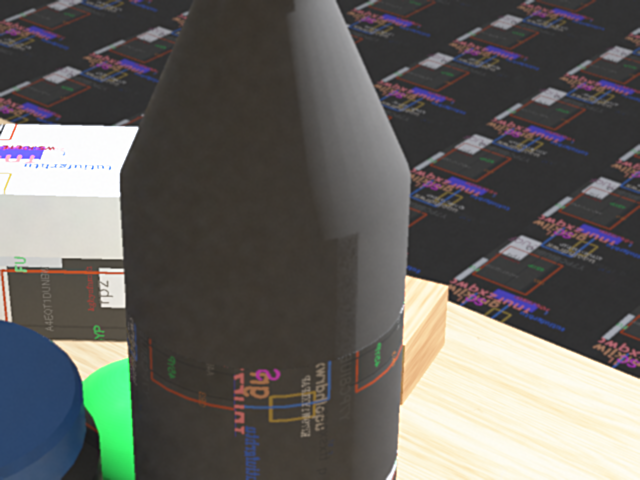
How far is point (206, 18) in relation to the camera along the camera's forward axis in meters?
0.39

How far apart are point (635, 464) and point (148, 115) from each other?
0.29 meters

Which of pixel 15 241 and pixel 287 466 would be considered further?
pixel 15 241

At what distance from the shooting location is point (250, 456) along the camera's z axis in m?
0.42

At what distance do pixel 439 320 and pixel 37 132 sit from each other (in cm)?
19.0

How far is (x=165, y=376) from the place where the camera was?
423 millimetres

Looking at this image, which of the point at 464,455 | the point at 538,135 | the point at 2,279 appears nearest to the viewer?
the point at 464,455

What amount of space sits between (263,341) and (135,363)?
4.7cm

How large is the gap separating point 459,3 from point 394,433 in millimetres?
2248

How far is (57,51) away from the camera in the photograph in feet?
8.07

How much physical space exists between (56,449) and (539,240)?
63.64 inches

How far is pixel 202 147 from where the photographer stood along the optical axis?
15.46 inches

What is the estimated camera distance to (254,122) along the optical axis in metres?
0.39

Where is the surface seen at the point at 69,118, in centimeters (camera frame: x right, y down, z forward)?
(-34.8, -16.9, 226.1)

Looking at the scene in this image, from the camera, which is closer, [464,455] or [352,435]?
[352,435]

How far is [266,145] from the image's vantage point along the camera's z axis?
1.278ft

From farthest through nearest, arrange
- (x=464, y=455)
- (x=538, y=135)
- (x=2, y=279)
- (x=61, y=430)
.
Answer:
1. (x=538, y=135)
2. (x=2, y=279)
3. (x=464, y=455)
4. (x=61, y=430)

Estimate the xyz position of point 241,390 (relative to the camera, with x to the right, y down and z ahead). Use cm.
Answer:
(-2.0, 3.8, 41.4)

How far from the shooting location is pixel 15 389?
0.42 meters

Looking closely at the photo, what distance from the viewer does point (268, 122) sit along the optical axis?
38.9cm

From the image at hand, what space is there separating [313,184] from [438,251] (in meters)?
1.57

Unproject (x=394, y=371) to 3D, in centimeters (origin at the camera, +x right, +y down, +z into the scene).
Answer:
(2.0, 3.5, 43.9)
